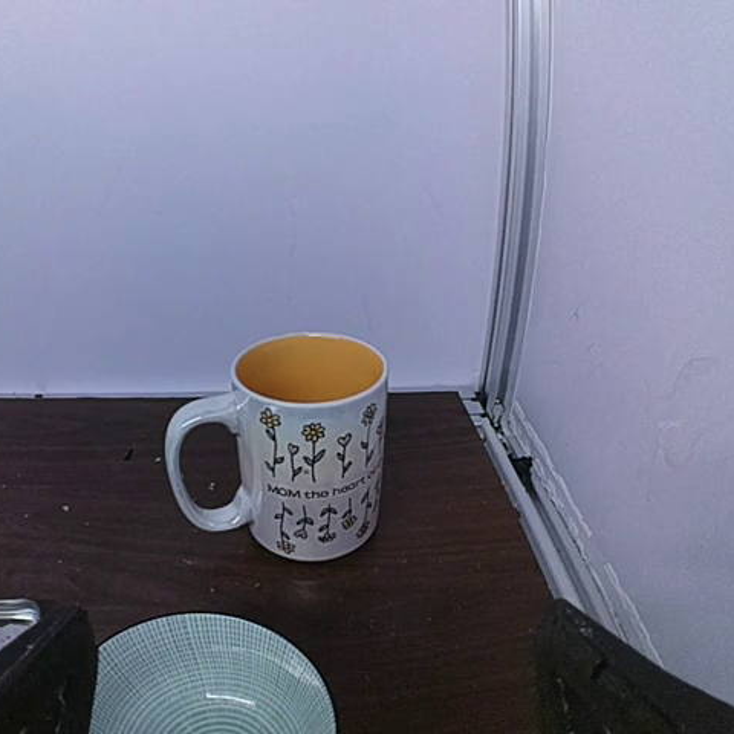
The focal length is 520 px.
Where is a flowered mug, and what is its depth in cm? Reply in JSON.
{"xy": [305, 445], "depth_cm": 25.9}
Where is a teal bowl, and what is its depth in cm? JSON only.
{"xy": [208, 681], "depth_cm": 20.1}
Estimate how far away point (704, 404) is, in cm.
22.8
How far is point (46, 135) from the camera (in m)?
0.409
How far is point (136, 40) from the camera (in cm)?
37.7
